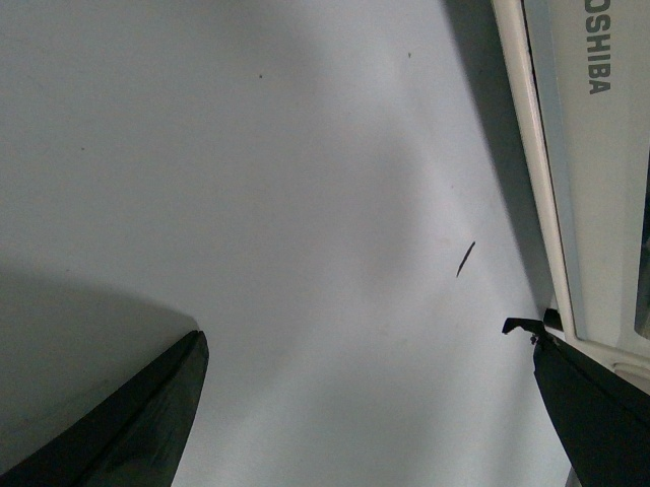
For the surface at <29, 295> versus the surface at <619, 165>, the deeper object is the surface at <619, 165>.
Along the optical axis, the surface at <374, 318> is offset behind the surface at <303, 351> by 2.4 centimeters.
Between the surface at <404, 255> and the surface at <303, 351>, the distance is 5.6 centimeters.
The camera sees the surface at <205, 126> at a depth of 8.8 centimeters.
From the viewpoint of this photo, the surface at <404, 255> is 15.4 centimeters away.
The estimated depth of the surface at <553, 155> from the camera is 16.7 centimeters.
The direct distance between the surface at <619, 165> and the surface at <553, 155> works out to 2.4 centimeters.
